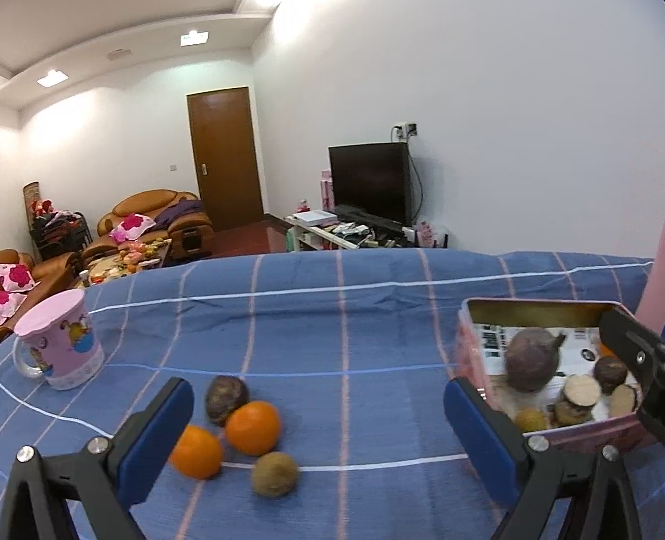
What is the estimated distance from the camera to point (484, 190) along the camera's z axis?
47.66 inches

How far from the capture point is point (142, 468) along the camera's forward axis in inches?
2.21

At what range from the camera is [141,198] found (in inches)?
126.22

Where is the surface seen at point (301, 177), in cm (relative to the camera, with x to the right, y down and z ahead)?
(-31.7, -96.8, 303.6)

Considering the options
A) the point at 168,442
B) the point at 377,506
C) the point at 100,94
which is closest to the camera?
the point at 168,442

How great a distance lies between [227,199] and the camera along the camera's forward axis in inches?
161.75

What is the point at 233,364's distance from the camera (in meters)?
0.257

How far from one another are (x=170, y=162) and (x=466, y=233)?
3817 mm

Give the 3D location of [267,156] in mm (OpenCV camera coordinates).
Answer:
(-884, -1582, 3915)

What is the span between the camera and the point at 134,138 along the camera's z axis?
318.2 centimetres

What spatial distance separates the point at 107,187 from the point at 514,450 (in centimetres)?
452.3

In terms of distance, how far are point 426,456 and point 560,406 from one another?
0.354ft

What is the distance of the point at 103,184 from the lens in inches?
122.33

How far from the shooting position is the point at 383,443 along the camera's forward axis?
0.173m

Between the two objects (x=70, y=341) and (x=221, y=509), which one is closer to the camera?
(x=221, y=509)

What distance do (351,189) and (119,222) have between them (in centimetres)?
285.7

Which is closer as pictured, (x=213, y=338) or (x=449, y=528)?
(x=449, y=528)

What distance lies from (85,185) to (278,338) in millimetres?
4417

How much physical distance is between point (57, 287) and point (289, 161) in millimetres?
2772

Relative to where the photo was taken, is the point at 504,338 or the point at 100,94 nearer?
the point at 504,338

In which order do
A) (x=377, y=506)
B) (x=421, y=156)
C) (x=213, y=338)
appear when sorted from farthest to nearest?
(x=421, y=156) > (x=213, y=338) > (x=377, y=506)

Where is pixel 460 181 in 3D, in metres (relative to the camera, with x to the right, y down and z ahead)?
(0.615, -0.433, 1.327)

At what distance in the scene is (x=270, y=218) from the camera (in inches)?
175.31
